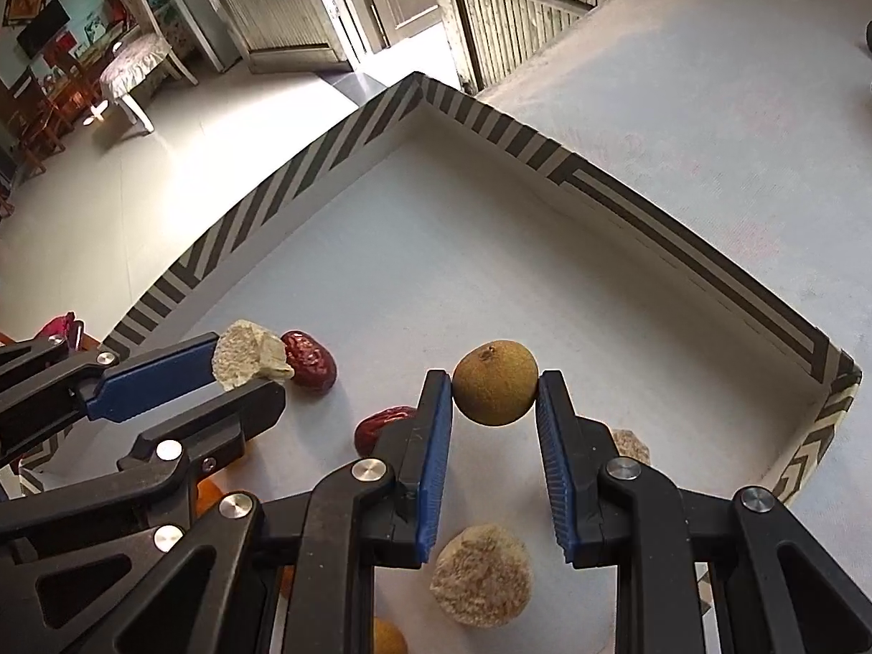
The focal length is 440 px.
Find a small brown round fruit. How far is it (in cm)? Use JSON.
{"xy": [495, 377], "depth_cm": 11.6}
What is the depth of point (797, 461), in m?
0.10
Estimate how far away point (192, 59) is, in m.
2.15
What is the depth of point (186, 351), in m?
0.12
